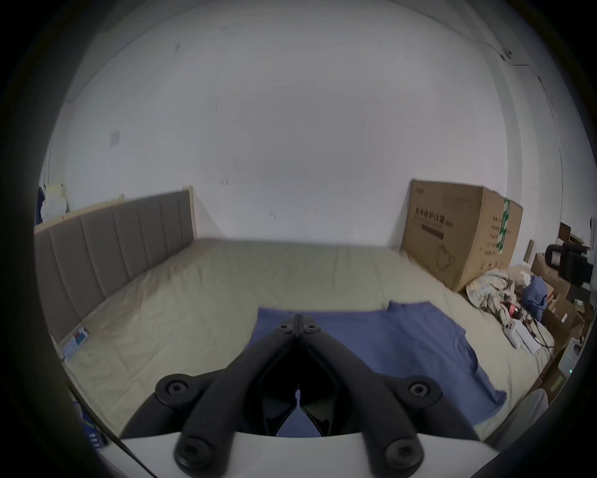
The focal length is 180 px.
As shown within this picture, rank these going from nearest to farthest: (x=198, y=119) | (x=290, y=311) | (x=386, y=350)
(x=386, y=350) < (x=290, y=311) < (x=198, y=119)

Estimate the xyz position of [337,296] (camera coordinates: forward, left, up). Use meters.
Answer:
(0.596, -0.138, -0.202)

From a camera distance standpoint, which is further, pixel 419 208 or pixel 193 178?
pixel 193 178

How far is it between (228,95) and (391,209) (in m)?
1.36

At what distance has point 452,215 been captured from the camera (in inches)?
25.09

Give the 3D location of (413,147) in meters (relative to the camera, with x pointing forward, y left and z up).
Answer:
(0.929, -0.777, 0.631)

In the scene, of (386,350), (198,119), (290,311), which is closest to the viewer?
(386,350)

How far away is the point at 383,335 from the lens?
0.41 meters

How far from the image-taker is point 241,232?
1.16 meters

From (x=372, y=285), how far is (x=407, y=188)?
0.78 metres

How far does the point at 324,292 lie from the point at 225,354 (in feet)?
1.29

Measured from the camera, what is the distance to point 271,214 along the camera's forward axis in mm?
1116

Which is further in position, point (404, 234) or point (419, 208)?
point (404, 234)

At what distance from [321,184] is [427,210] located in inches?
26.14

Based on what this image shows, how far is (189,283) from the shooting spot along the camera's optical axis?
23.46 inches

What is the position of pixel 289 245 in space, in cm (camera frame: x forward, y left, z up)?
(108.2, 5.8, -3.3)

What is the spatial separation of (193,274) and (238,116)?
38.54 inches

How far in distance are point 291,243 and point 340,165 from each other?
0.58 m

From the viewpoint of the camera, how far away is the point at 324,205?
1.09 meters

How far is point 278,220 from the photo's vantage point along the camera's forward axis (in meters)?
1.12

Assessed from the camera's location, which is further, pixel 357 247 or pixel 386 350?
pixel 357 247

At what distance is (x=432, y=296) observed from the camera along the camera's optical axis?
1.869 ft

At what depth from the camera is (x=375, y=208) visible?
108.1 cm
